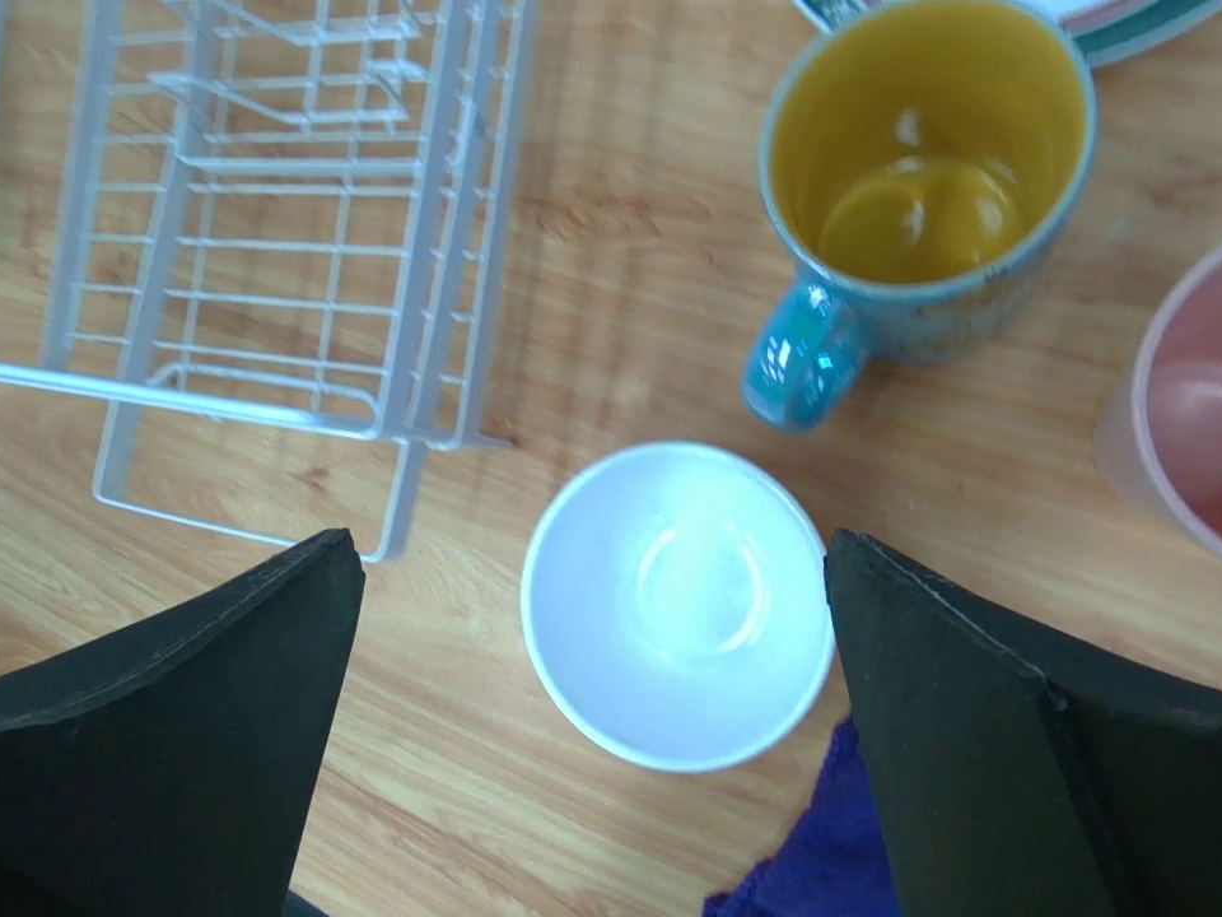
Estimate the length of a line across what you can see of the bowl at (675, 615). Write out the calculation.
Real span: about 11.7 cm
Edges: (657, 443), (693, 771)
Span in the image = sqrt((693 - 657)^2 + (771 - 443)^2) = 330 px
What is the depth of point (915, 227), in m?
0.321
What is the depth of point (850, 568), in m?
0.133
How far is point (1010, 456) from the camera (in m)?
0.310
